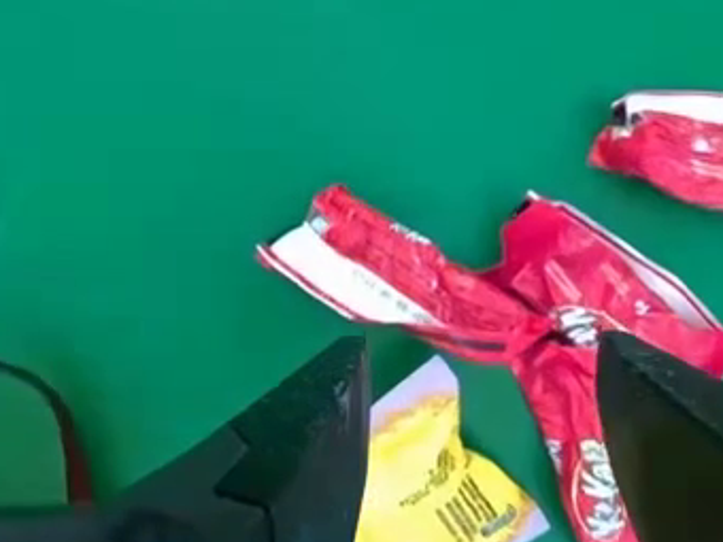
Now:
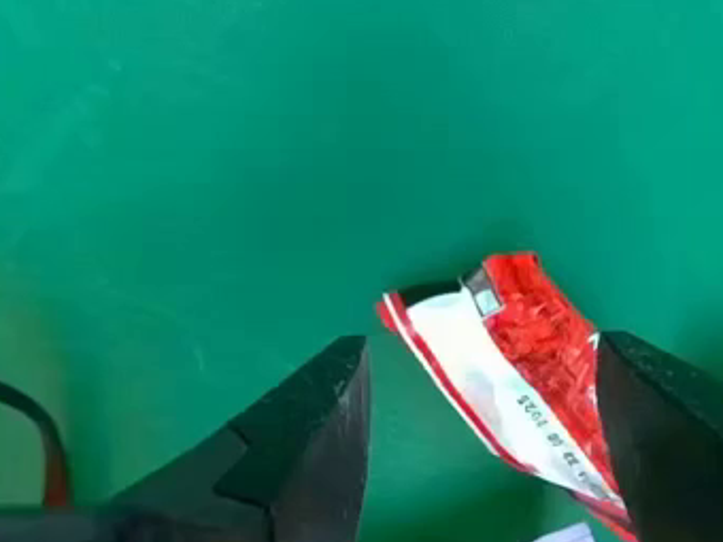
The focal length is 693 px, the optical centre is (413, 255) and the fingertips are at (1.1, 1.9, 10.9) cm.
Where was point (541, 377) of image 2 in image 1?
[365, 258]
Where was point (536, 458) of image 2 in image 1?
[378, 312]
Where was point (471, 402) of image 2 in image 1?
[328, 292]
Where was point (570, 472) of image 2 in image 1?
[405, 315]
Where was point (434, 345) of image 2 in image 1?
[295, 265]
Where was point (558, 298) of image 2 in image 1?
[364, 207]
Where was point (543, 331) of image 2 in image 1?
[359, 230]
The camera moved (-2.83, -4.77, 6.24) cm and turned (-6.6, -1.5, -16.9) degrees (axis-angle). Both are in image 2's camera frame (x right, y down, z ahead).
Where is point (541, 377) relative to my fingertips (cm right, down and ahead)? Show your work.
Same point in image 1: (365, 258)
Lens distortion: small
With the camera's turn undone = (365, 258) rotated by (6.6, 1.5, 16.9) degrees = (396, 168)
Disparity in y = 168 - 377 = -209 px
Pixels from centre = 168 - 255 = -87 px
Depth = (focal length * move down - pixels from centre * move ahead) / disparity = (693 * (-4.77) - (-87) * 6.24) / (-209) = (-3305.61 - (-542.88)) / (-209) = -2762.73 / (-209) = 13.2 cm
Right of the camera = (x - centre x) * depth / focal length = (541 - 413) * 13.2 / 693 = 2.4 cm
Down from the camera = (y - centre y) * depth / focal length = (377 - 255) * 13.2 / 693 = 2.3 cm
From the fingertips = (right, down, depth) - fingertips = (2.4, 2.3, 13.2) - (1.1, 1.9, 10.9) = (1.3, 0.4, 2.3) cm
Between the fingers? no
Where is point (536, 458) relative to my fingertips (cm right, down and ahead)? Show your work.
Same point in image 1: (378, 312)
Lens distortion: small
With the camera's turn undone = (378, 312) rotated by (6.6, 1.5, 16.9) degrees = (393, 223)
Disparity in y = 223 - 458 = -235 px
Pixels from centre = 223 - 255 = -32 px
Depth = (focal length * move down - pixels from centre * move ahead) / disparity = (693 * (-4.77) - (-32) * 6.24) / (-235) = (-3305.61 - (-199.68)) / (-235) = -3105.93 / (-235) = 13.2 cm
Right of the camera = (x - centre x) * depth / focal length = (536 - 413) * 13.2 / 693 = 2.3 cm
Down from the camera = (y - centre y) * depth / focal length = (458 - 255) * 13.2 / 693 = 3.9 cm
From the fingertips = (right, down, depth) - fingertips = (2.3, 3.9, 13.2) - (1.1, 1.9, 10.9) = (1.2, 2.0, 2.3) cm
Between the fingers? no
